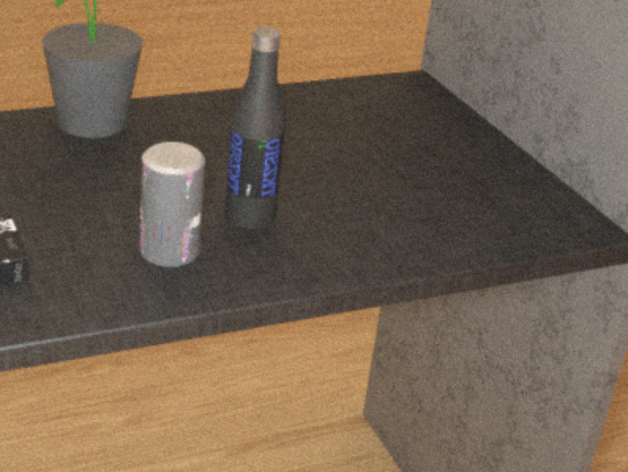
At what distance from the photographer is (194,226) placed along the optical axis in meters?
1.119

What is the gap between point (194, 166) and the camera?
1.079m

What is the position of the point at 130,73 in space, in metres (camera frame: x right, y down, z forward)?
(-0.235, -0.208, 1.329)

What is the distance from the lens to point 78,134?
1357mm

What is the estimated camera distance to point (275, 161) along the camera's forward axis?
1181 mm

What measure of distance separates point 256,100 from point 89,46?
304 mm

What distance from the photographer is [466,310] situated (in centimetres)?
165.8

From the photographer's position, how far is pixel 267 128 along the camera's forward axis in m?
1.149

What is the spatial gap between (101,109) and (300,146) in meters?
0.268

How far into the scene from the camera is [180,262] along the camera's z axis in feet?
3.707

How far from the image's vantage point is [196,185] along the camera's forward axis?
109.0 centimetres

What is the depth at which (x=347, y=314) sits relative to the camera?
7.582ft

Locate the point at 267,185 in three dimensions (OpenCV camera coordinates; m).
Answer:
(-0.052, -0.057, 1.191)

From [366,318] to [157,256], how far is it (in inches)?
48.37

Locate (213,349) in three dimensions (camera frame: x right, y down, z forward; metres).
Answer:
(-0.204, 0.230, 2.158)
